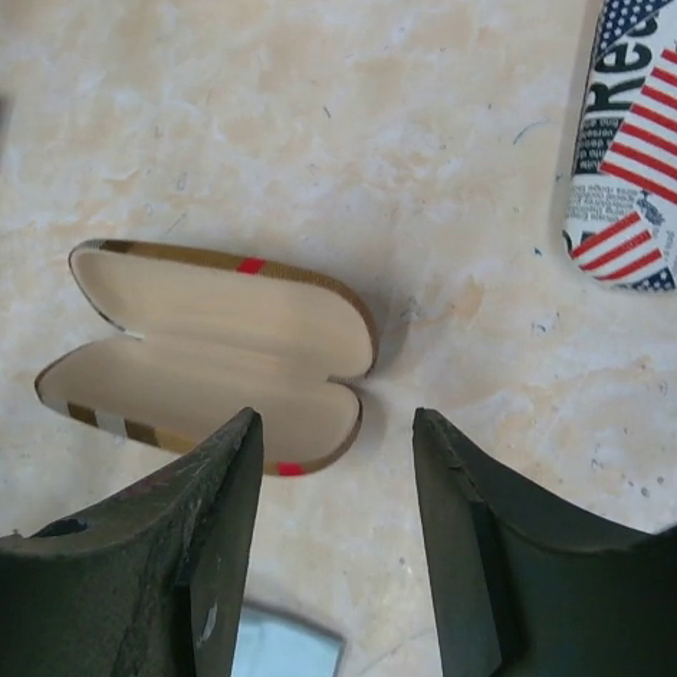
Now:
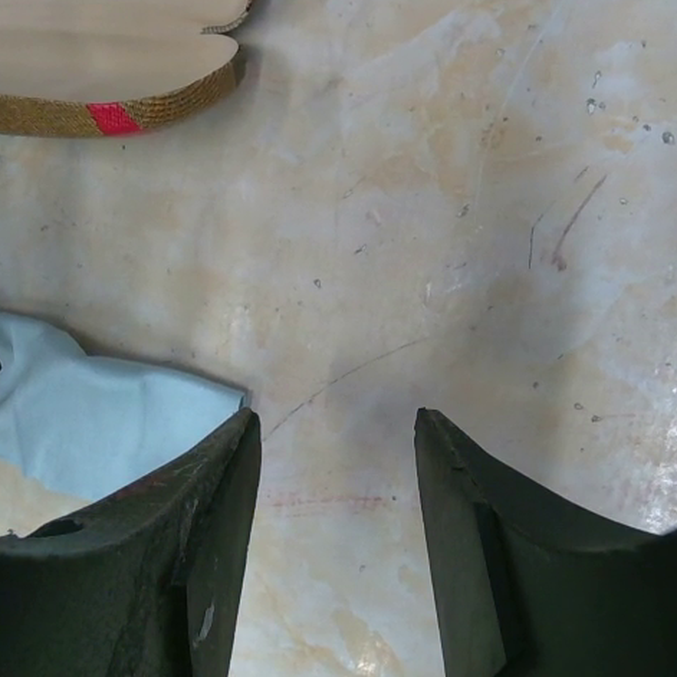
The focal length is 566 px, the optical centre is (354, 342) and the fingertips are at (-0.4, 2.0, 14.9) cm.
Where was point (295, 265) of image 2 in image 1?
[385, 546]
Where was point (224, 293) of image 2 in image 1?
[328, 561]
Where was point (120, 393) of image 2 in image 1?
[239, 635]
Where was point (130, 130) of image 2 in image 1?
[298, 473]
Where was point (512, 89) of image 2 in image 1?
[541, 446]
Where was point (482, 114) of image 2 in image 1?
[521, 459]
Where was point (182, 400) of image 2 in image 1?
[290, 645]
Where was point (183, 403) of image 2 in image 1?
[291, 647]
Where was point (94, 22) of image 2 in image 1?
[245, 357]
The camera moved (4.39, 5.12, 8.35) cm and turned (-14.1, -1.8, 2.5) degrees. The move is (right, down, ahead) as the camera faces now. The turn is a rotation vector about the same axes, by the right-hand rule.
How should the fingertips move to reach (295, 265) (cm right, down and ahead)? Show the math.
Match in image 1: (385, 546)
Lens distortion: small
With the camera's turn undone = (385, 546) rotated by (14.1, 1.8, -2.5) degrees = (406, 397)
Disparity in y = 397 - 265 = 132 px
Pixels from centre = 397 - 342 = 55 px
Depth = (focal length * move down - pixels from centre * move ahead) / disparity = (566 * 5.12 - 55 * 8.35) / 132 = (2897.92 - 459.25) / 132 = 2438.67 / 132 = 18.5 cm
Right of the camera = (x - centre x) * depth / focal length = (295 - 354) * 18.5 / 566 = -1.9 cm
Down from the camera = (y - centre y) * depth / focal length = (265 - 342) * 18.5 / 566 = -2.5 cm
From the fingertips = (right, down, depth) - fingertips = (-1.9, -2.5, 18.5) - (-0.4, 2.0, 14.9) = (-1.5, -4.5, 3.6) cm
If I closed now, would that point be between the fingertips? no
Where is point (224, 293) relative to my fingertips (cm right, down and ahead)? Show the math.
Match in image 1: (328, 561)
Lens distortion: small
With the camera's turn undone = (328, 561) rotated by (14.1, 1.8, -2.5) degrees = (353, 412)
Disparity in x = 353 - 224 = 129 px
Pixels from centre = 353 - 354 = -1 px
Depth = (focal length * move right - pixels from centre * move ahead) / disparity = (566 * 4.39 - (-1) * 8.35) / 129 = (2484.74 - (-8.35)) / 129 = 2493.09 / 129 = 19.3 cm
Right of the camera = (x - centre x) * depth / focal length = (224 - 354) * 19.3 / 566 = -4.4 cm
Down from the camera = (y - centre y) * depth / focal length = (293 - 342) * 19.3 / 566 = -1.7 cm
From the fingertips = (right, down, depth) - fingertips = (-4.4, -1.7, 19.3) - (-0.4, 2.0, 14.9) = (-4.0, -3.7, 4.4) cm
If I closed now, would that point be between the fingertips? no
